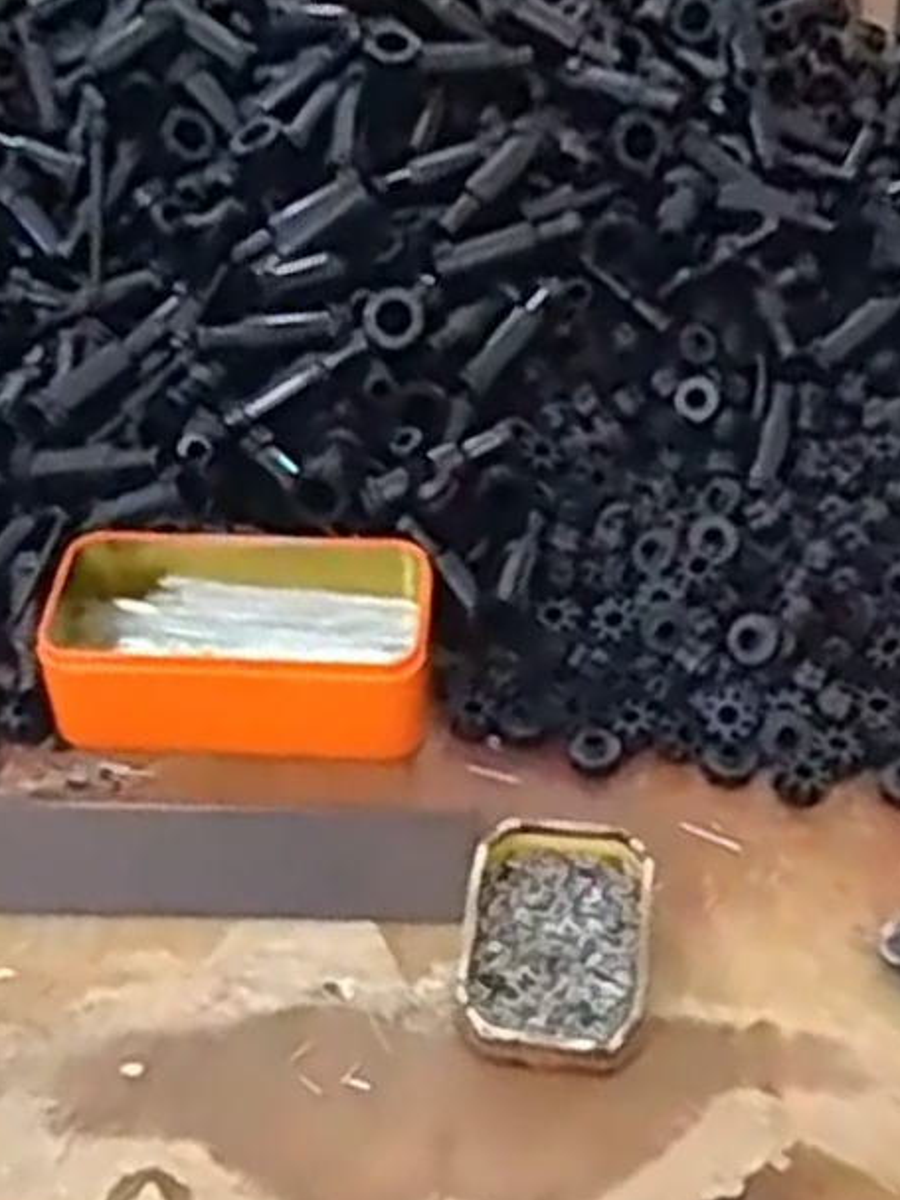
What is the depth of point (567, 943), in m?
0.521
